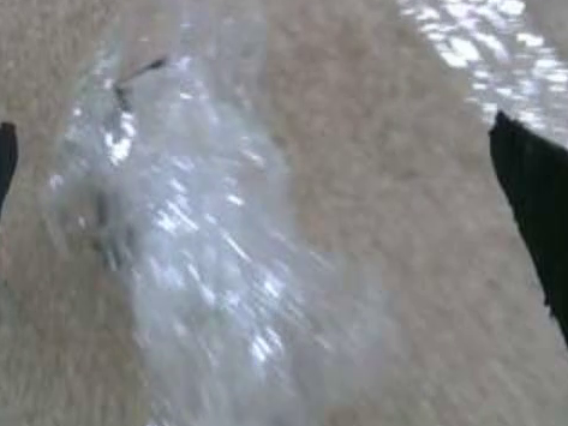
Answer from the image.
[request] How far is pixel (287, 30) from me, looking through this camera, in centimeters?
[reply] ~21.7cm
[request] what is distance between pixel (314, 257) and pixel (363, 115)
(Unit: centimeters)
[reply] ~4.4cm
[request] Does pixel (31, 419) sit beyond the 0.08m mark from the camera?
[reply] yes
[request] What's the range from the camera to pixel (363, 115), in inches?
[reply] ~8.5in
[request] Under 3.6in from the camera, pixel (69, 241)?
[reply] no
